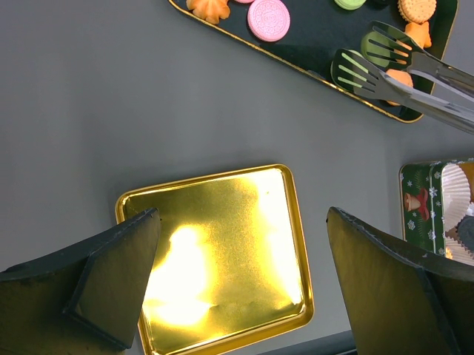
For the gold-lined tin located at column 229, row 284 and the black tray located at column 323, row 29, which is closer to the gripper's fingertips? The gold-lined tin.
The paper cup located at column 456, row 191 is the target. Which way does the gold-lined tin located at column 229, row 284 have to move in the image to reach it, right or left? Right.
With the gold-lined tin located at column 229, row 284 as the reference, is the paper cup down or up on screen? Up.
